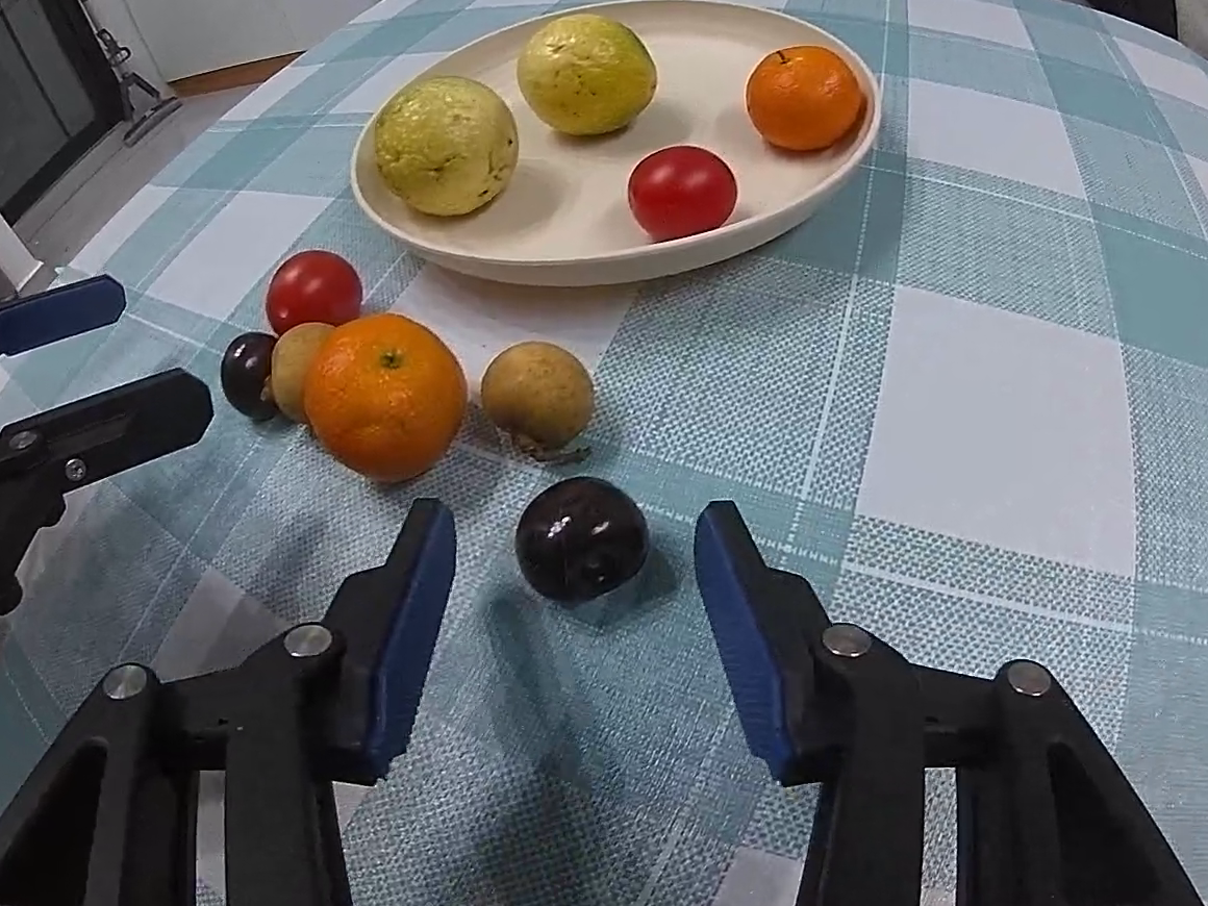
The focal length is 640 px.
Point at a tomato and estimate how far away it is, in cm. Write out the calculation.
Location: (683, 191)
Opposite edges: (629, 204), (734, 177)
Size in the image = √((734 - 629)² + (204 - 177)²) = 108 px
Real size ≈ 3.1 cm
Distance = focal length · real size / size in the image = 640 · 3.1 / 108 = 18.4 cm
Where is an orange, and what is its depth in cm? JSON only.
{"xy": [382, 388], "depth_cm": 13.8}
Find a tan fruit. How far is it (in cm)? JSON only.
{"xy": [290, 360], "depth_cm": 16.1}
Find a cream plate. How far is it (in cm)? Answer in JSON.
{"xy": [561, 228], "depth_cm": 20.7}
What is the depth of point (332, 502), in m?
0.16
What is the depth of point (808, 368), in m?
0.16
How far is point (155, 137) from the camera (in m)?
1.74
